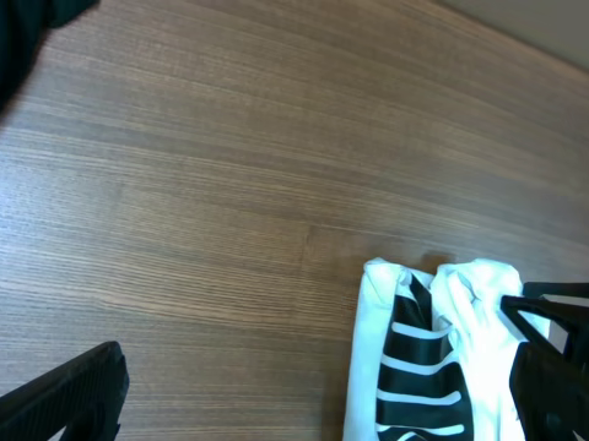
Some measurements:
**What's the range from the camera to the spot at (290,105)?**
About 38.3 cm from the camera.

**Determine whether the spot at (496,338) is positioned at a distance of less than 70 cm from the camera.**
yep

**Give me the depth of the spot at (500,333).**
It's 37.0 cm away.

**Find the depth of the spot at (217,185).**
That's 35.8 cm.

